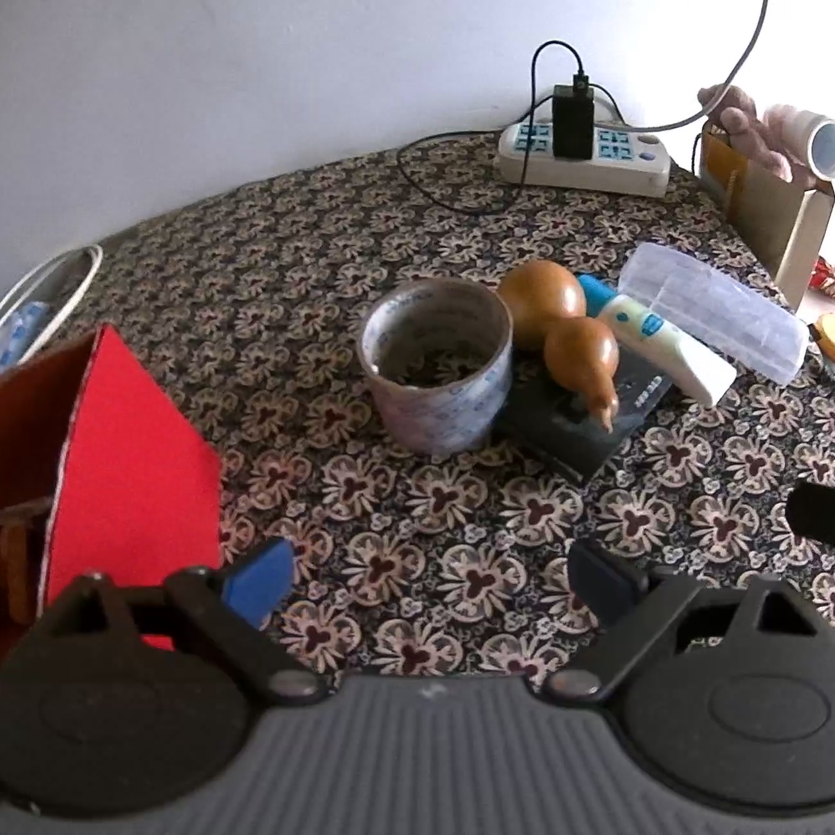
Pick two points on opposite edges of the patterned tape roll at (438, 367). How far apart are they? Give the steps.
True span ≈ 9.8 cm
Edge pixels: (434, 279), (434, 453)
Apparent span = 453 - 279 = 174 px
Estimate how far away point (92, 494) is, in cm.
15.2
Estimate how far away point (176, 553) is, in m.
0.208
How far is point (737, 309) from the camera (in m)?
0.278
